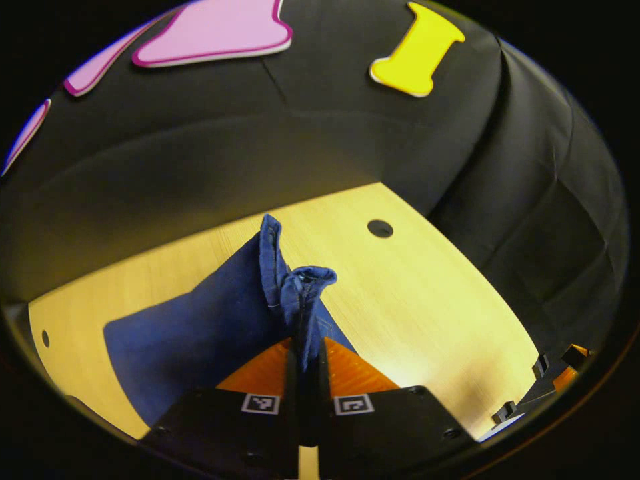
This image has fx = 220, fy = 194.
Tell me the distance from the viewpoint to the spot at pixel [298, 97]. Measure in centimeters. 19.0cm.
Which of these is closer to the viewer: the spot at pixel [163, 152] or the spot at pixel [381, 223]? The spot at pixel [163, 152].
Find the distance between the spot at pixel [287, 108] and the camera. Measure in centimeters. 19.7cm.
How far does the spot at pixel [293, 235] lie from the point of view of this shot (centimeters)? 37.5cm.
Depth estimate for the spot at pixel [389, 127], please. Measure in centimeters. 30.4cm.
